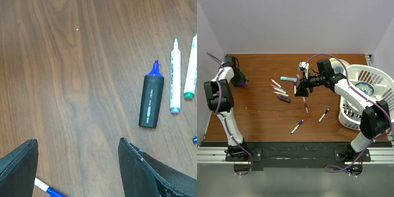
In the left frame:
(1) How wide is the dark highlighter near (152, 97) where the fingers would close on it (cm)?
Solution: 2.7 centimeters
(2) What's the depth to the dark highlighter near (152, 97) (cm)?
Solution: 31.9 centimeters
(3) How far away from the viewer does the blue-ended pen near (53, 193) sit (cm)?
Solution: 33.6 centimeters
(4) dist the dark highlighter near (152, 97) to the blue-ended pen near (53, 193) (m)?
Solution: 0.198 meters
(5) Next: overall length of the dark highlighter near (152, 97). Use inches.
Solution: 3.9 inches
